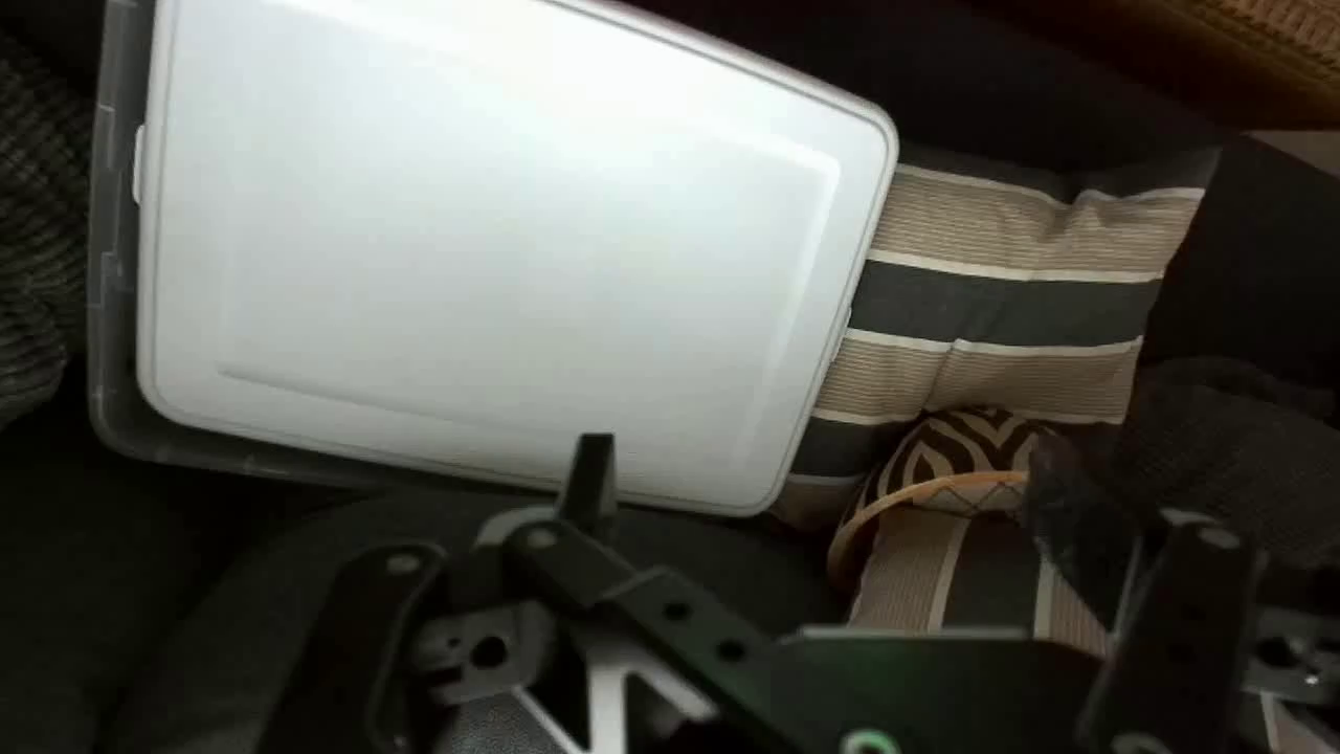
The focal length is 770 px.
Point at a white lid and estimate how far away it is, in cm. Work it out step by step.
Location: (509, 211)
Opposite edges: (141, 182), (852, 287)
Size in pixels = √((852 − 141)² + (287 − 182)²) = 719 px
Actual size ≈ 56.9 cm
Depth = focal length × actual size / size in pixels = 770 × 56.9 / 719 = 60.9 cm
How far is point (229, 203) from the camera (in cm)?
57.2
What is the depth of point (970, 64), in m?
0.735
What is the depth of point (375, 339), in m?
0.631
